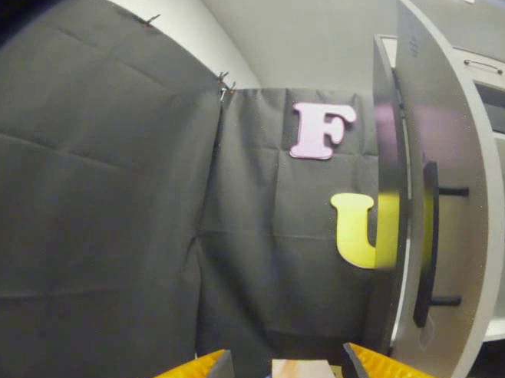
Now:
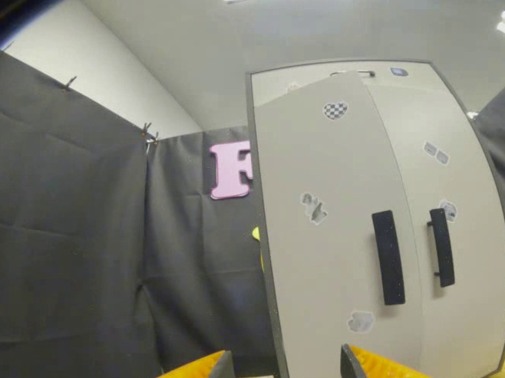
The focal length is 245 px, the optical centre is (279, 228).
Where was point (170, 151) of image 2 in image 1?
[248, 102]
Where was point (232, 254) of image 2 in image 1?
[305, 219]
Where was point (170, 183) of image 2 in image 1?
[246, 134]
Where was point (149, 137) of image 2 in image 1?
[224, 86]
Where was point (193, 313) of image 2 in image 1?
[245, 276]
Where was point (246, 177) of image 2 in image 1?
[331, 141]
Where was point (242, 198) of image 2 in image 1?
[323, 161]
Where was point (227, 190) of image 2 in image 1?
[308, 150]
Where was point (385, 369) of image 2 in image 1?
on the gripper
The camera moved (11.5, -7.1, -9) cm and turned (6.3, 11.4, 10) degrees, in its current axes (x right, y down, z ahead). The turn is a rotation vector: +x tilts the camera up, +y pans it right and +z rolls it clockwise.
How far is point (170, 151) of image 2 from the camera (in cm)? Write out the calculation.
Same point in image 1: (248, 102)
Lens distortion: too large to triangulate
Depth by eye ≈ 121.1 cm
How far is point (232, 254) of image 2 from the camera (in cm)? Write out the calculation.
Same point in image 1: (305, 219)
Lens distortion: small
Corrected for the turn = (305, 219) rotated by (-6.3, -11.4, -10) degrees = (257, 246)
Disparity in x = 257 − 232 = 25 px
Pixels from centre = 257 − 279 = -22 px
Depth = (focal length × move right − pixels from centre × move ahead) / disparity = (245 × 11.5 − (-22) × (-9)) / 25 = (2817.5 − 198) / 25 = 2619.5 / 25 = 104.8 cm
